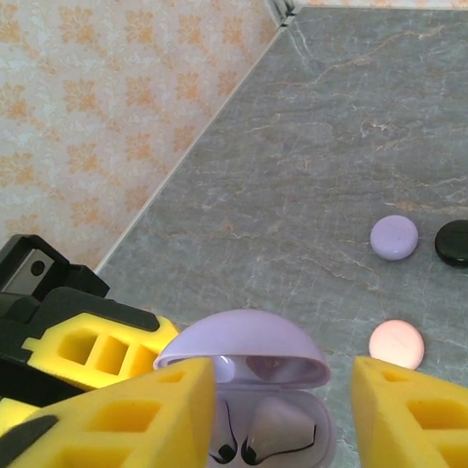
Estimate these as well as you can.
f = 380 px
Would a small pan to the right move the pink disc at pixel (396, 343) closer to the edge of the picture?
No
If you kept only the pixel columns with index below width / 2, would the pink disc at pixel (396, 343) still be visible?
No
If a hand at the photo's centre reaches for the black disc at pixel (463, 243), does it go left or right?
Right
